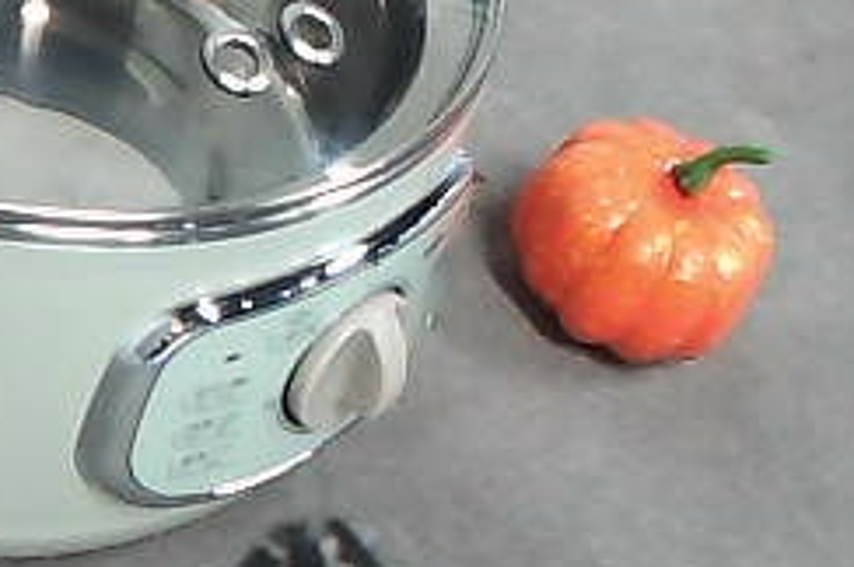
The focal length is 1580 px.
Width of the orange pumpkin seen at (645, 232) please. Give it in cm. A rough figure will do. Somewhere near 8 cm.
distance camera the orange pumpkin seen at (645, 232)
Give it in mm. It's roughly 490 mm from the lens.
